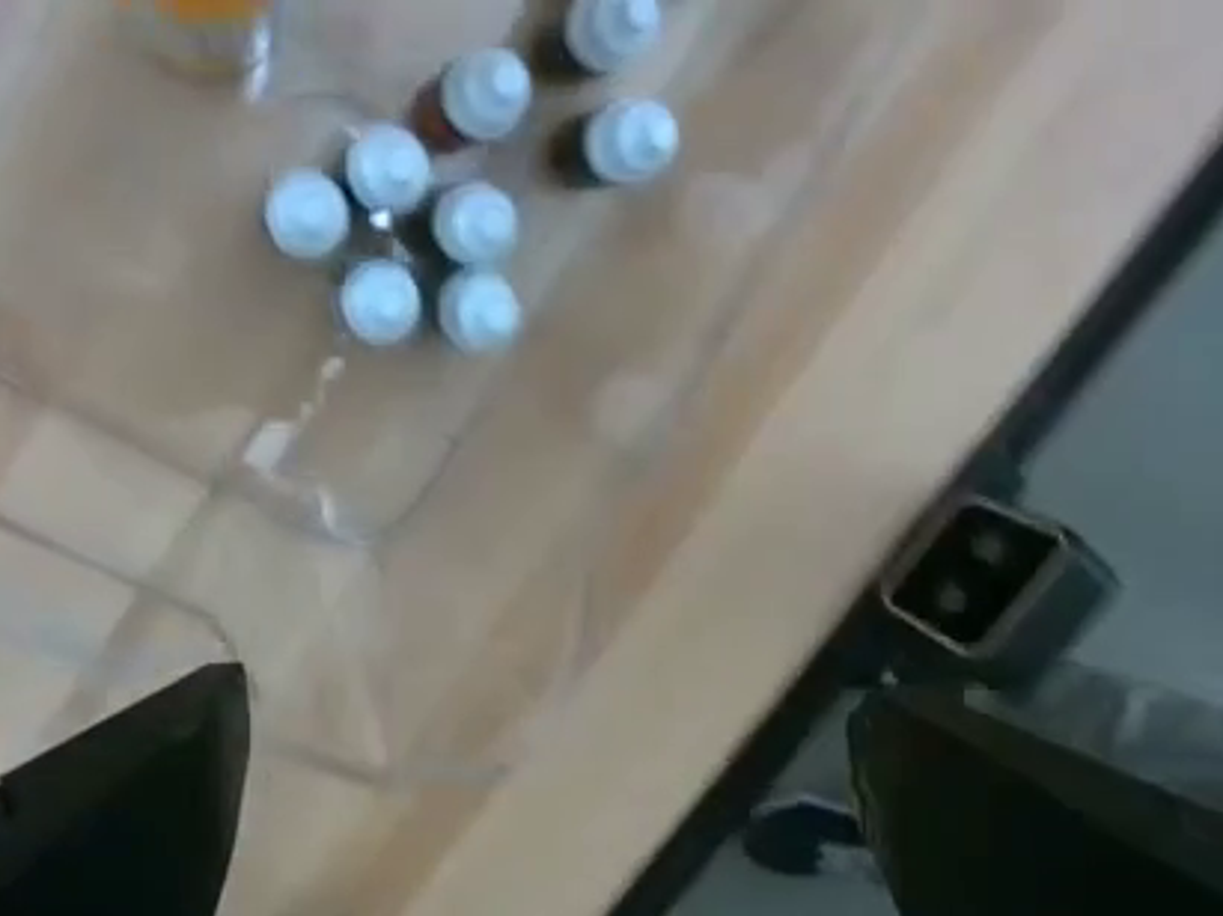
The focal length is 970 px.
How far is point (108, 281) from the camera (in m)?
0.232
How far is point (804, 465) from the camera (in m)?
0.290
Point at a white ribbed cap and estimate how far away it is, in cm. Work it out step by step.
Location: (486, 75)
Opposite edges: (441, 93), (531, 93)
Size in pixels = 531 - 441 = 90 px
True size ≈ 1.9 cm
Distance = focal length · true size / size in pixels = 970 · 1.9 / 90 = 20.5 cm
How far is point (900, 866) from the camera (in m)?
0.096
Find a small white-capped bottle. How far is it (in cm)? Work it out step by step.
Location: (480, 310)
Opposite edges: (438, 310), (522, 310)
Size in pixels = 522 - 438 = 84 px
True size ≈ 1.9 cm
Distance = focal length · true size / size in pixels = 970 · 1.9 / 84 = 21.9 cm
